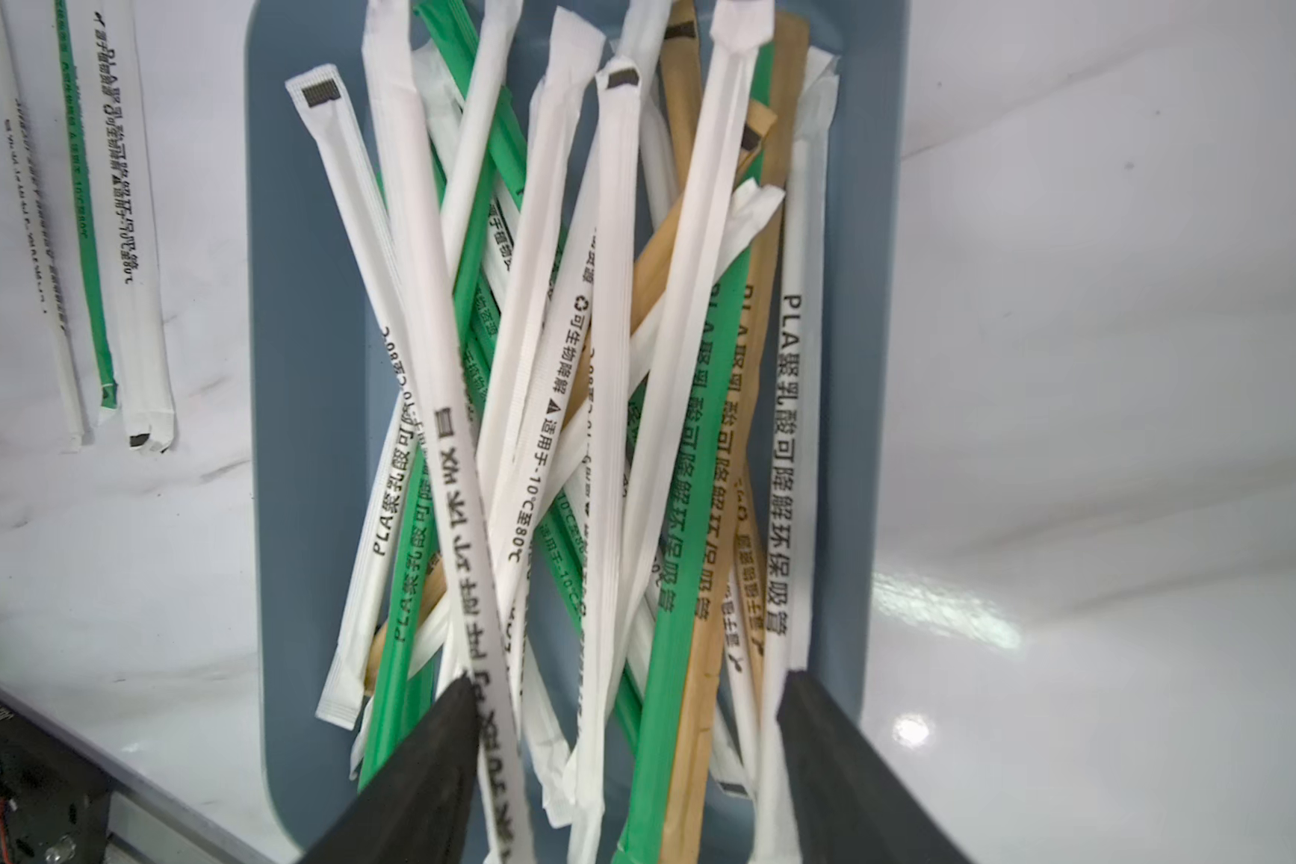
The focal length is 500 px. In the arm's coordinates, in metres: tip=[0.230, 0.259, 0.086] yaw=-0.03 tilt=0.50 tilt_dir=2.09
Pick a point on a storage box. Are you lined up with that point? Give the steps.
Storage box: pixel (308, 465)
Where the gripper would land: (680, 623)
Gap right in the image ~ -0.128 m
Gap up in the image ~ 0.038 m
Image right, in the arm's axes = (cos(yaw), sin(yaw)) = (cos(-0.03), sin(-0.03)) = (1.000, -0.030)
Image up, in the arm's axes = (-sin(yaw), cos(yaw)) = (0.030, 1.000)
Move = gap right * image right + gap up * image up = -0.128 * (1.000, -0.030) + 0.038 * (0.030, 1.000) = (-0.127, 0.042) m
Goal = tip + move = (0.230, 0.259) + (-0.127, 0.042) = (0.103, 0.301) m
Length of the move = sqrt((-0.127)**2 + 0.042**2) = 0.134 m
Lined up (within 0.02 m)? 0.134 >= 0.02, so no
